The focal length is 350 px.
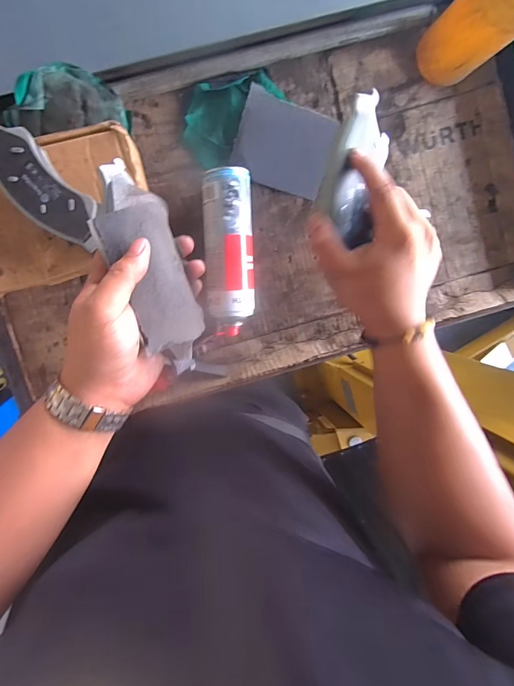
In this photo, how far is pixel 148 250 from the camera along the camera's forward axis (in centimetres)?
25.0

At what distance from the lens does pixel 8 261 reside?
38.7 centimetres

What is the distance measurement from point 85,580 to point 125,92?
52.2cm

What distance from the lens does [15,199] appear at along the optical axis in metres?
0.353

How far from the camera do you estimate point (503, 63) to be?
0.508 m

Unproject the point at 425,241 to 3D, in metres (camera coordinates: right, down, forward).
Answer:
(0.133, -0.085, 0.296)

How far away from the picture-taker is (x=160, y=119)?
45.9cm

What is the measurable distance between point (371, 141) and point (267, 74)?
26.4cm

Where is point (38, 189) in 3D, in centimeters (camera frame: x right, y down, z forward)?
(-24.4, -17.2, 35.3)

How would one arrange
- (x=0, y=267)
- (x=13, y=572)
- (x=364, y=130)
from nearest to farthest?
(x=13, y=572), (x=364, y=130), (x=0, y=267)

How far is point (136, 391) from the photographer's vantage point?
0.276 m

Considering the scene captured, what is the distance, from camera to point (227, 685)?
0.180 m

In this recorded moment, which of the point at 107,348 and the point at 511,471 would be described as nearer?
the point at 107,348

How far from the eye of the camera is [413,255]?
29.0 centimetres

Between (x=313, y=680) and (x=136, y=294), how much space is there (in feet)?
0.771

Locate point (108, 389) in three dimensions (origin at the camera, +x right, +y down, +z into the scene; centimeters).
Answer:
(-11.0, 3.2, 25.4)

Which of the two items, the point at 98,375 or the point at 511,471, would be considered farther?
the point at 511,471

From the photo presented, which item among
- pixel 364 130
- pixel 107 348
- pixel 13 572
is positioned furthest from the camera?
pixel 364 130

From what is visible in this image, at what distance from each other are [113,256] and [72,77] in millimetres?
325

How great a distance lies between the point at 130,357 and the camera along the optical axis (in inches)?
9.91

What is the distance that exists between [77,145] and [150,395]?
33.7cm

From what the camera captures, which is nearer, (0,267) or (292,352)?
(0,267)

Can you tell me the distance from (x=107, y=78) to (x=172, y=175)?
0.142 meters
